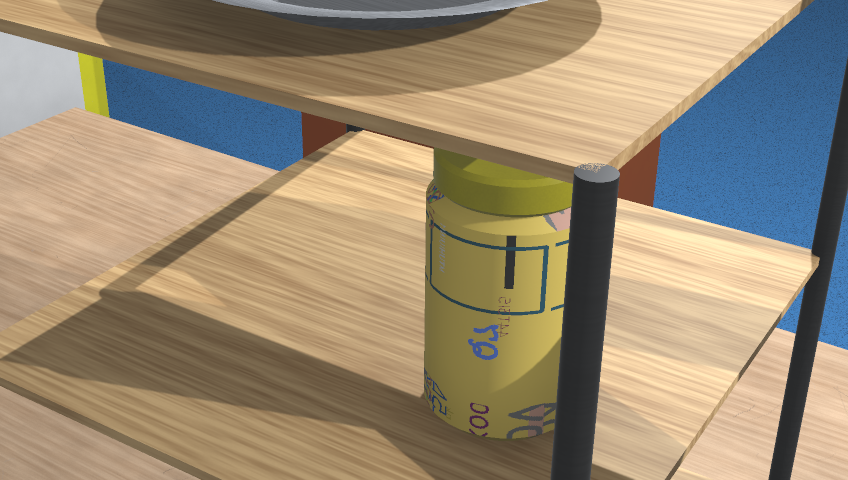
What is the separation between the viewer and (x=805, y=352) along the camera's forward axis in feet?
2.12

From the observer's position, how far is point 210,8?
433 millimetres

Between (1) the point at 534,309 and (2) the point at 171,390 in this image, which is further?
(2) the point at 171,390

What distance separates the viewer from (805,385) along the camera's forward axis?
65.7cm

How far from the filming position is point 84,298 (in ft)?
1.89

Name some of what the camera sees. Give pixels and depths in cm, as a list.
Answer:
- jar (494,296): 44.5 cm

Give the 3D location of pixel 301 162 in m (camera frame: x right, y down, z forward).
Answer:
(-0.073, -0.046, 0.715)

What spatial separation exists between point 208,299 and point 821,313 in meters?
0.32

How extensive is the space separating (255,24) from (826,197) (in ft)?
1.07

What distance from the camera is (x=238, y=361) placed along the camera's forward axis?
1.742ft

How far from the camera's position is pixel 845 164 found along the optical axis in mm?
593

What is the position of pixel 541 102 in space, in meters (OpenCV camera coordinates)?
(0.035, -0.041, 0.357)

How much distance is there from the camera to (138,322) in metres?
0.56

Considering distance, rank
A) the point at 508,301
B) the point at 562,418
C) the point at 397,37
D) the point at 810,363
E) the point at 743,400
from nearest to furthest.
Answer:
the point at 562,418 < the point at 397,37 < the point at 508,301 < the point at 810,363 < the point at 743,400

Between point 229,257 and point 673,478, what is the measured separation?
303 millimetres

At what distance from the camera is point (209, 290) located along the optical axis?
58.4 cm

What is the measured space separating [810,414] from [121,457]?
1.455ft

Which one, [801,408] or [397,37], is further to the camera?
[801,408]
